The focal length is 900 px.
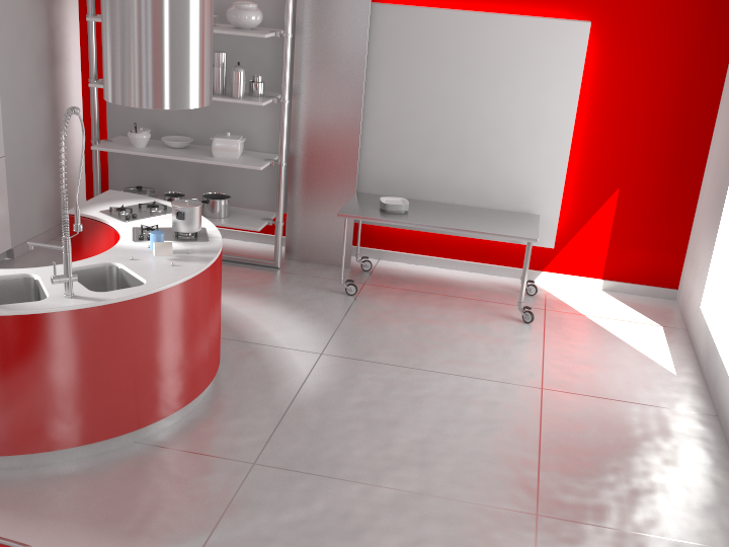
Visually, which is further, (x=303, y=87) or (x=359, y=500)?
(x=303, y=87)

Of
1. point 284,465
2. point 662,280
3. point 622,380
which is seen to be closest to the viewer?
point 284,465

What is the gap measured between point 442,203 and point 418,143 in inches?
21.0

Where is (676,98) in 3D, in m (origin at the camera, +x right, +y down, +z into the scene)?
(2.49, -1.39, 7.29)

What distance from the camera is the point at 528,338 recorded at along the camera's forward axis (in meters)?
6.70

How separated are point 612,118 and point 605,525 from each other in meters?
3.97

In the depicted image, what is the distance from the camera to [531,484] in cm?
478

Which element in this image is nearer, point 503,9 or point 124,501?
point 124,501

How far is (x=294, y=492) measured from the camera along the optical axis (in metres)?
4.53

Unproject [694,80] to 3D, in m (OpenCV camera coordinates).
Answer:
(2.60, -1.52, 7.22)

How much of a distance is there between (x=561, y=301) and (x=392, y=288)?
1.42 metres

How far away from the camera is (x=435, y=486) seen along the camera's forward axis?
4689 mm

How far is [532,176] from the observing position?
24.3ft

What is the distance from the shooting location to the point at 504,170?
743 centimetres

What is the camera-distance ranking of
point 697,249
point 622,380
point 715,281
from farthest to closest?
1. point 697,249
2. point 715,281
3. point 622,380

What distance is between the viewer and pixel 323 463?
4816 millimetres

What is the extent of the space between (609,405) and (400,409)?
4.51 feet

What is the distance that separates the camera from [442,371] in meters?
6.04

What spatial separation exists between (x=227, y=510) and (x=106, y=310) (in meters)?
1.16

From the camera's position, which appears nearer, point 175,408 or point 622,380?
point 175,408

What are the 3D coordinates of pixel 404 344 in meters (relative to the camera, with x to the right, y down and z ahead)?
(0.29, 0.51, 6.41)

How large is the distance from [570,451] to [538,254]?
3.01m

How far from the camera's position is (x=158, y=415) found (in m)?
4.91
